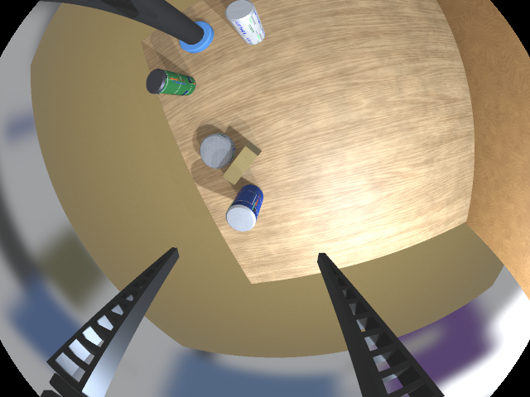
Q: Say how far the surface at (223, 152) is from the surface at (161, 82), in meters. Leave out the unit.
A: 0.212
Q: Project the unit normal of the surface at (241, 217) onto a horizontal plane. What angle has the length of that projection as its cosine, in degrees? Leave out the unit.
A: 90
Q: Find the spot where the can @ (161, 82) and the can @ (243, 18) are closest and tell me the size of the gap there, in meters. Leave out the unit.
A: 0.153
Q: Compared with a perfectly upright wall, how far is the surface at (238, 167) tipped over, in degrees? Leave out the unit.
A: 90
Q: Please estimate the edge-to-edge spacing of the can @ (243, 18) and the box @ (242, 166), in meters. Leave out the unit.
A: 0.242
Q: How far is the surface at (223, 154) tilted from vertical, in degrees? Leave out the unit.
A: 90
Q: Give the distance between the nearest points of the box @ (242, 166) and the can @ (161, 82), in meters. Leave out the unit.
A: 0.199
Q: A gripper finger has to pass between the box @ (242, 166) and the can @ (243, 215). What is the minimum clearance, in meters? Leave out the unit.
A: 0.024
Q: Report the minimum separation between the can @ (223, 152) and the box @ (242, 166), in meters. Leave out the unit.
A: 0.009
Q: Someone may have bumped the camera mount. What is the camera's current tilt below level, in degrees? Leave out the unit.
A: 63
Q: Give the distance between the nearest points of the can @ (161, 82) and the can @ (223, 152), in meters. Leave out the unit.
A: 0.123
